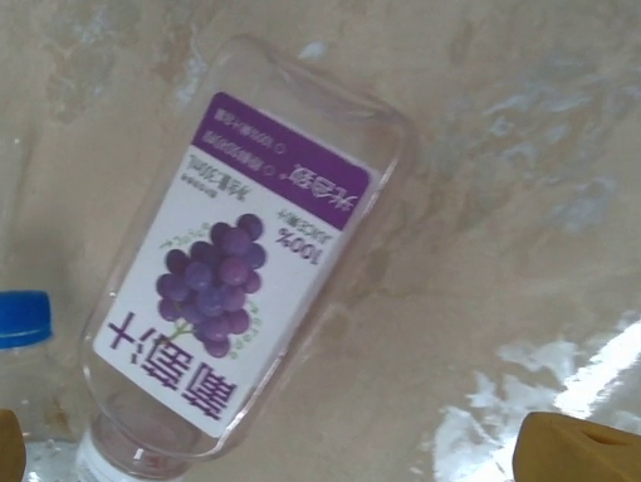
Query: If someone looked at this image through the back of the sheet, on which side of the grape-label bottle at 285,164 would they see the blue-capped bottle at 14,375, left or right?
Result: right
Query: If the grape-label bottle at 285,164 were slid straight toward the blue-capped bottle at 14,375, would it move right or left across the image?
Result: left
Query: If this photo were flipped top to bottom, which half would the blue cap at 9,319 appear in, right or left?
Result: left
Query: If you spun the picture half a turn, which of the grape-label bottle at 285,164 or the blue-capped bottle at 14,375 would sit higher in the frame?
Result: the blue-capped bottle
